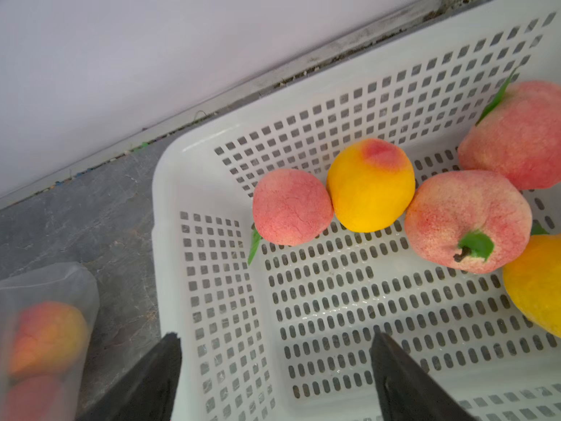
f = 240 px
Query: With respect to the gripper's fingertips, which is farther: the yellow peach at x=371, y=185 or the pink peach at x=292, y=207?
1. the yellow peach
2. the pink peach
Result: 1
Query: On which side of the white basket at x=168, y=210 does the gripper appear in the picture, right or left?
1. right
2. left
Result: 1
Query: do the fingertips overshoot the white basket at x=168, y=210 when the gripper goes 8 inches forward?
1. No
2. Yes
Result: 2
